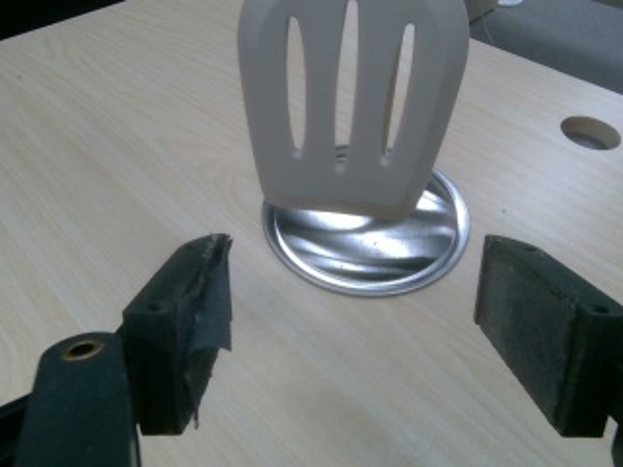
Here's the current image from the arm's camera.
Work out how much farther pixel [131, 74] lies from the camera than pixel [160, 143] does. (Unit: centimetres) Answer in JSON. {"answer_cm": 6.7}
Compute the depth of pixel [96, 162] in camera coordinates. (Unit: centimetres) Answer in JSON. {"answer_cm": 34.0}
Need depth of pixel [209, 150] from the camera. (Unit: centimetres) Answer in JSON. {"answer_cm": 34.8}
